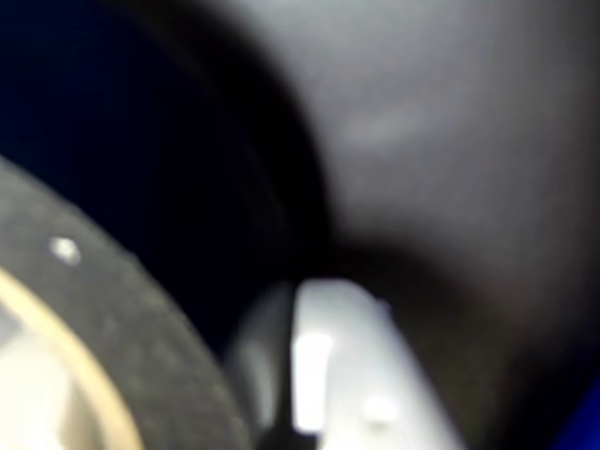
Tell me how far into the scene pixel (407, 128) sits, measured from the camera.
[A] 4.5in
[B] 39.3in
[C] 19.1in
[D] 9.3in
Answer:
A
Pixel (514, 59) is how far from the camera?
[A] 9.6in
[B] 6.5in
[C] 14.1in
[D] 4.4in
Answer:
D
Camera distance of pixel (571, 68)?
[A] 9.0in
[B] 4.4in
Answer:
B
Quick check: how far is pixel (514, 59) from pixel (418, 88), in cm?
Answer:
2.3cm.
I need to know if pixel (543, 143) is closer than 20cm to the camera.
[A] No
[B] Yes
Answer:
B
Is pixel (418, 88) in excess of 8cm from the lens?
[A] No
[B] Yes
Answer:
B
